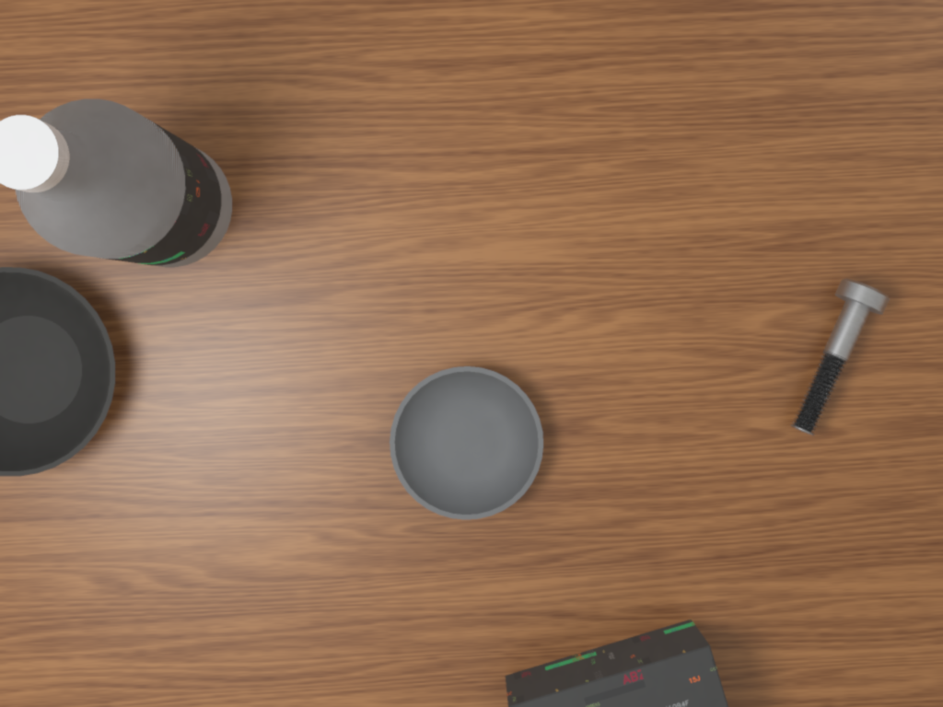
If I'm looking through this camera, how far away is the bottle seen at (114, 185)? The bottle seen at (114, 185) sits about 681mm away.
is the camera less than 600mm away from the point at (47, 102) no
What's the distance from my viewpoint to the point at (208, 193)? Estimated at 823mm.
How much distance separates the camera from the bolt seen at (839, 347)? Its depth is about 886mm.
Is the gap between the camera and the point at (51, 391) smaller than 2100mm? yes
